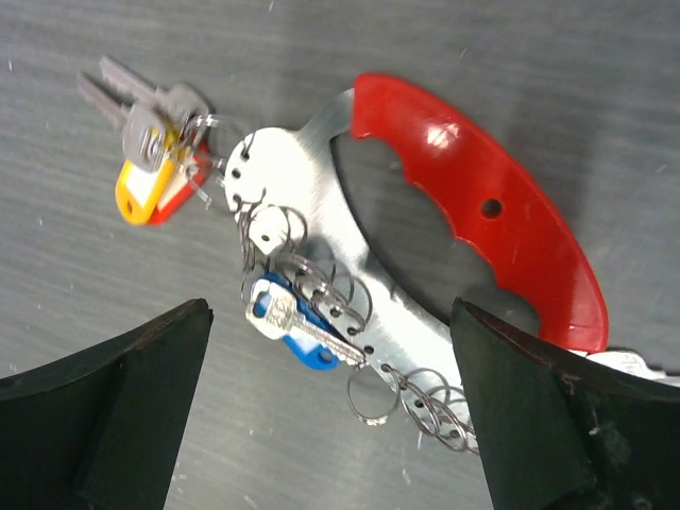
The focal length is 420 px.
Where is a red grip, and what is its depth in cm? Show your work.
Pixel: (478, 202)
Endpoints: (365, 74), (608, 335)
Size in the image = sqrt((608 - 365)**2 + (335 - 74)**2) = 357 px
Actual size ~ 11.2 cm
Distance from the camera = focal length * actual size / size in the image = 420 * 11.2 / 357 = 13.2 cm
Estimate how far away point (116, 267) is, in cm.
19.7
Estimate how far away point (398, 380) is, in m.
0.168
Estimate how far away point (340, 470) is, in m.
0.195
